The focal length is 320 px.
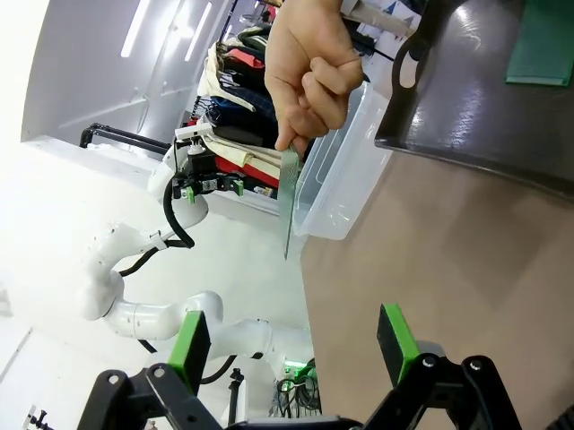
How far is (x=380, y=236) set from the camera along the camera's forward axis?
20.95 inches

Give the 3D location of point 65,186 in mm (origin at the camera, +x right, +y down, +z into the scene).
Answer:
(-1437, -230, 1749)

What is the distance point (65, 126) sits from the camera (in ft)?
6.947

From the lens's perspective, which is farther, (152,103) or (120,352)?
(152,103)

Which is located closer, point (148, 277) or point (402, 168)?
point (402, 168)

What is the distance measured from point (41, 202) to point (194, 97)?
483.8 centimetres

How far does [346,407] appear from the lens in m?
0.433

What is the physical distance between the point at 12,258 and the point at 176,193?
2547 mm

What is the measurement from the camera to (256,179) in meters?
2.105

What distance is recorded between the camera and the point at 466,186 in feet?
1.163

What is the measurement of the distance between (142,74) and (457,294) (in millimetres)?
4049

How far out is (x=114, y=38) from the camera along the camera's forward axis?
2271mm

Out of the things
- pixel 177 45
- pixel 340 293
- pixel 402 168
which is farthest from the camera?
pixel 177 45

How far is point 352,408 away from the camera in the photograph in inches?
16.34

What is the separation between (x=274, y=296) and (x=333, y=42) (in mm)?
1988

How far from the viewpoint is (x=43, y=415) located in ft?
1.734

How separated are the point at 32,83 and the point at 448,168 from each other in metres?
2.281

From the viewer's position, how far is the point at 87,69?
209.2 centimetres

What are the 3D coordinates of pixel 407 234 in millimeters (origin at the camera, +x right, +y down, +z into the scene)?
(176, 18, 454)

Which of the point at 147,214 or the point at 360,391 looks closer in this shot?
the point at 360,391

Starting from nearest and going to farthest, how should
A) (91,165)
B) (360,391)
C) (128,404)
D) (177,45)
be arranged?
(128,404), (360,391), (91,165), (177,45)

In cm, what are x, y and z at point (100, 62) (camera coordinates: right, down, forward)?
(-163.8, -140.5, 226.4)

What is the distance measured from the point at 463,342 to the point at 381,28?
10.271ft
